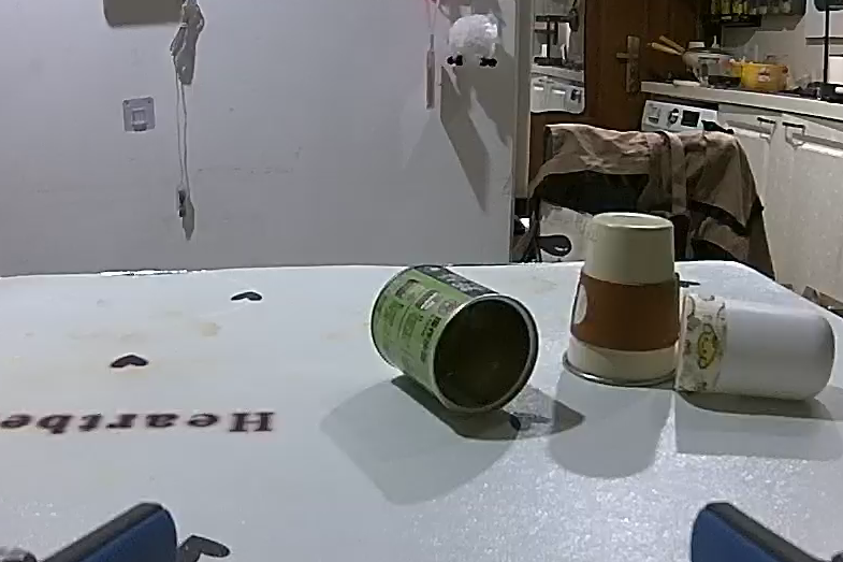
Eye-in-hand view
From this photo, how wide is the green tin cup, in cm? 6.8cm
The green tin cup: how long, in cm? 10.7cm
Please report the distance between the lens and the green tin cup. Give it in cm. 48.4cm
